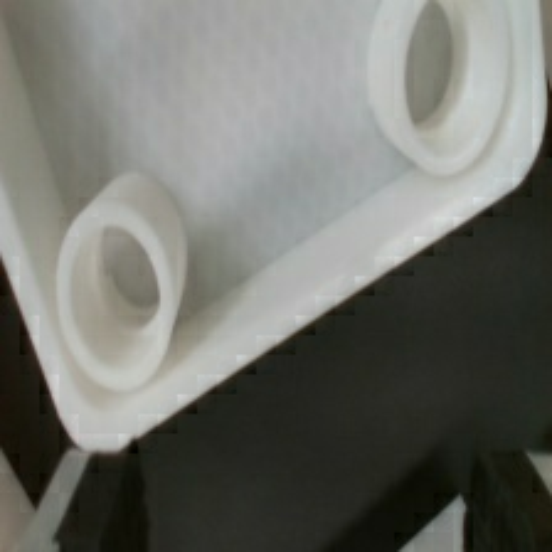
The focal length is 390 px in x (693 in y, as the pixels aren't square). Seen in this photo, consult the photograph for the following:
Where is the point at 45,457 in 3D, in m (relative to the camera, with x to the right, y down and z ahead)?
(-0.092, 0.041, 0.153)

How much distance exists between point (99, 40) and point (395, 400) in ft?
0.43

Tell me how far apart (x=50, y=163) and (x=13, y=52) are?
0.02 m

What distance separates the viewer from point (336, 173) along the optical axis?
14.0 centimetres

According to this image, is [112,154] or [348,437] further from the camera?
[348,437]

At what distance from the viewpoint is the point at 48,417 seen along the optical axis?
149 millimetres

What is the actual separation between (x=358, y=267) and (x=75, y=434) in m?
0.09

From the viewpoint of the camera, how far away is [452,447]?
0.17 meters

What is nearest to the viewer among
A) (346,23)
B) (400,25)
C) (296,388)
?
(400,25)

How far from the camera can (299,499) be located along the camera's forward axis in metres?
0.17

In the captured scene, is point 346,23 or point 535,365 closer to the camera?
point 346,23

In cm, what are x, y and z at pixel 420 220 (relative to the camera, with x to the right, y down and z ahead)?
(4.3, -0.9, 12.1)

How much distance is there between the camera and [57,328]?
4.75 inches

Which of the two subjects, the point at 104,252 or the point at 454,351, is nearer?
the point at 104,252

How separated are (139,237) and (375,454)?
108mm

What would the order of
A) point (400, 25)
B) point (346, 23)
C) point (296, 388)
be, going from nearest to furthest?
point (400, 25) → point (346, 23) → point (296, 388)

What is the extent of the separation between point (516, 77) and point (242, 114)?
8.4cm

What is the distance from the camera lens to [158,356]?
4.65 inches

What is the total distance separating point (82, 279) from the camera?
4.78 inches

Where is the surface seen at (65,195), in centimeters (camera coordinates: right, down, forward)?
(-7.4, -1.5, 13.4)

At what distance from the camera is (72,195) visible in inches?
5.29

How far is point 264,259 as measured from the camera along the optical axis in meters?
0.14

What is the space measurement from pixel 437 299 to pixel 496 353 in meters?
0.03
